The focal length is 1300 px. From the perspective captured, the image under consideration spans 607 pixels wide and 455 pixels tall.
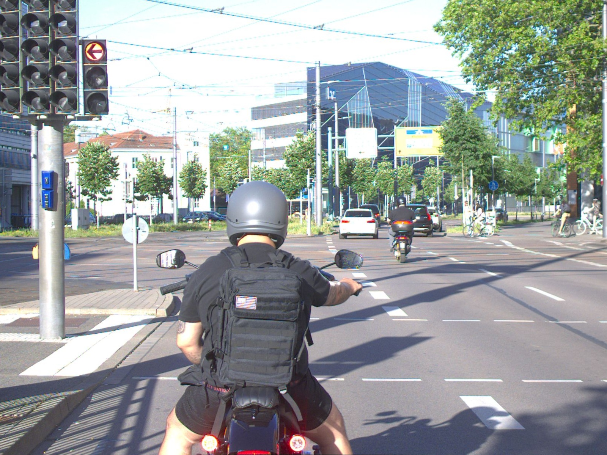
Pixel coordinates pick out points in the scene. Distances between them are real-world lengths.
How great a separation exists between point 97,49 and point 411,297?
352 inches

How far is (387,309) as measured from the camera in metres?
18.8

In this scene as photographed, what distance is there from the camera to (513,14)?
63091 mm

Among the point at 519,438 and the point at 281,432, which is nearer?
the point at 281,432

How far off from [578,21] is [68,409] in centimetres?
5573

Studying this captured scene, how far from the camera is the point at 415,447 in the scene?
27.3 feet

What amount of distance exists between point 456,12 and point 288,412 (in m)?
61.6

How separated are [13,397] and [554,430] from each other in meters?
3.93

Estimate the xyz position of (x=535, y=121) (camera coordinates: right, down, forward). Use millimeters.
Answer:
(12258, -5533, 68570)

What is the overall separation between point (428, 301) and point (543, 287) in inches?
163

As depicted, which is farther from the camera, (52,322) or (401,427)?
(52,322)

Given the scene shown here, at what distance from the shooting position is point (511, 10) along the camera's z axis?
63802 mm

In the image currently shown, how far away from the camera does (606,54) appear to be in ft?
199

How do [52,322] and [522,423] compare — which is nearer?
[522,423]

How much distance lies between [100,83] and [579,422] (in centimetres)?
679

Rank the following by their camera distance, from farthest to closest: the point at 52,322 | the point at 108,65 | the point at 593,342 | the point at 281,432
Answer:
the point at 52,322 → the point at 593,342 → the point at 108,65 → the point at 281,432

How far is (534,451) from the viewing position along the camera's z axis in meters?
8.17

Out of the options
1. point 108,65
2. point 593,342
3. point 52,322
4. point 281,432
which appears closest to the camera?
point 281,432

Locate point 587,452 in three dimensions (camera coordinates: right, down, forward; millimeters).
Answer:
(1766, 1394, 8101)

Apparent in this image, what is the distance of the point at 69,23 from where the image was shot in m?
13.7

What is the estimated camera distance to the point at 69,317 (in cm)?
1407

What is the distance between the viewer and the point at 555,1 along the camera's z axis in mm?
61253

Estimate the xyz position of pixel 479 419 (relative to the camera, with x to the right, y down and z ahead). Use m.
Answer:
(1.26, 1.37, 9.30)
